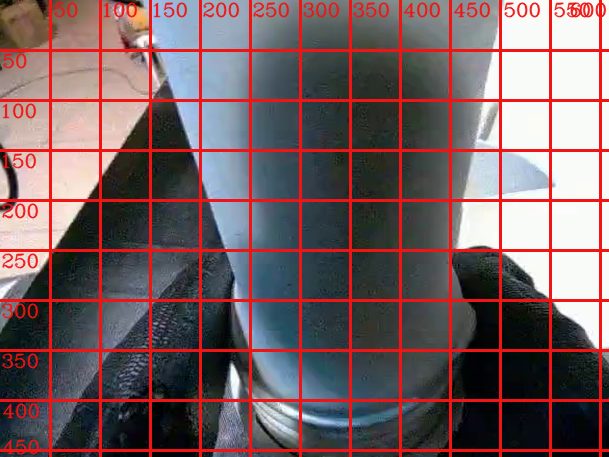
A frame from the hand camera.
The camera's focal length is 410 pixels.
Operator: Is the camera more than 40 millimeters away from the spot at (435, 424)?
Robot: Yes.
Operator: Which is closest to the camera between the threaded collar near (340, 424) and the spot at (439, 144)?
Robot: spot at (439, 144)
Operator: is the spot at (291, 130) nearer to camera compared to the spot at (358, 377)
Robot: Yes.
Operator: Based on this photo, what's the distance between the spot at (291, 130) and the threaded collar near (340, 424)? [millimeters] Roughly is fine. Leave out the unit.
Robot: 57
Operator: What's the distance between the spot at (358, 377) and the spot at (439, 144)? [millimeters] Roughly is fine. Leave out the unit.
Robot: 43
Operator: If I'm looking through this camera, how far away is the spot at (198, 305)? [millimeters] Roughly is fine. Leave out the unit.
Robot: 78
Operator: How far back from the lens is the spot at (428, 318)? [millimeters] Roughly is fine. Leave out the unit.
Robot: 71
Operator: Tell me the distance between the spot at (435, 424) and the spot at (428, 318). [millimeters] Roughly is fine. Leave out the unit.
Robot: 27
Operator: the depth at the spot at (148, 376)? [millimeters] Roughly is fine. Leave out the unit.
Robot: 63
